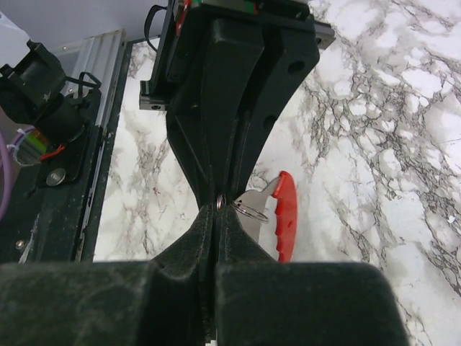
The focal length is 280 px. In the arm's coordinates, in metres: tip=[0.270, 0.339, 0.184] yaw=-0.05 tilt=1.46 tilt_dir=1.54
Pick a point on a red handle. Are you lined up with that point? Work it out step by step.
Red handle: pixel (284, 192)
Going straight down, the gripper lands at: (254, 285)
Error right in the picture ≈ 0.035 m
Error up in the picture ≈ 0.033 m
Picture right, in the arm's axes = (cos(yaw), sin(yaw)) = (cos(-0.05), sin(-0.05)) = (0.999, -0.050)
Picture up, in the arm's axes = (-sin(yaw), cos(yaw)) = (0.050, 0.999)
Move = error right × picture right + error up × picture up = 0.035 × (0.999, -0.050) + 0.033 × (0.050, 0.999) = (0.037, 0.031) m
Target = tip + move = (0.270, 0.339) + (0.037, 0.031) = (0.307, 0.370) m
Distance to move = √(0.037² + 0.031²) = 0.048 m
Lined up (within 0.02 m)? 0.048 ≥ 0.02, so no
